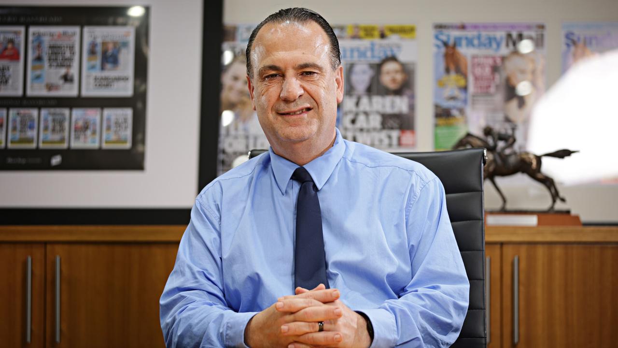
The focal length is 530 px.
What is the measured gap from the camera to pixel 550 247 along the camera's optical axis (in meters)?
2.19

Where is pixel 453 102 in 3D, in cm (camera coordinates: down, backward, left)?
(-36, -269, -74)

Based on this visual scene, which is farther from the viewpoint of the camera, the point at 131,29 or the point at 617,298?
the point at 131,29

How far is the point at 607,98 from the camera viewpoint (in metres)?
2.66

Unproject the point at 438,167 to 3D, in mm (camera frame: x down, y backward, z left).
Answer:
(-19, -1565, -382)

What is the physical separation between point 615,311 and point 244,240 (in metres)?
1.66

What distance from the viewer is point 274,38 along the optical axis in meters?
1.37

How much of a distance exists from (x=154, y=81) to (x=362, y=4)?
1.15 meters

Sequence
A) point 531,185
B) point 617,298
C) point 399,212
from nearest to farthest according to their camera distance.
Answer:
1. point 399,212
2. point 617,298
3. point 531,185

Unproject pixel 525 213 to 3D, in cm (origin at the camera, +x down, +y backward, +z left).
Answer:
(17, -230, -94)

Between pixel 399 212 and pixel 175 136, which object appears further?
pixel 175 136

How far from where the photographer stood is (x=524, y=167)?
7.79ft

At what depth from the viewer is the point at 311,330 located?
112 centimetres

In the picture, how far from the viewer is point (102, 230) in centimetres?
226

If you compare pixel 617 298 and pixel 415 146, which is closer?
pixel 617 298

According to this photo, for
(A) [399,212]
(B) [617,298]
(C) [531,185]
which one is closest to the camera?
(A) [399,212]

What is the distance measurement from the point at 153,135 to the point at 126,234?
64 centimetres

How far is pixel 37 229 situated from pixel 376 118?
1.66 metres

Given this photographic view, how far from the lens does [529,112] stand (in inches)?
105

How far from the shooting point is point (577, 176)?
262 centimetres

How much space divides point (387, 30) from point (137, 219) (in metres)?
1.61

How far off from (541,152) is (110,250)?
2.09m

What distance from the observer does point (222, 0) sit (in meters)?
2.74
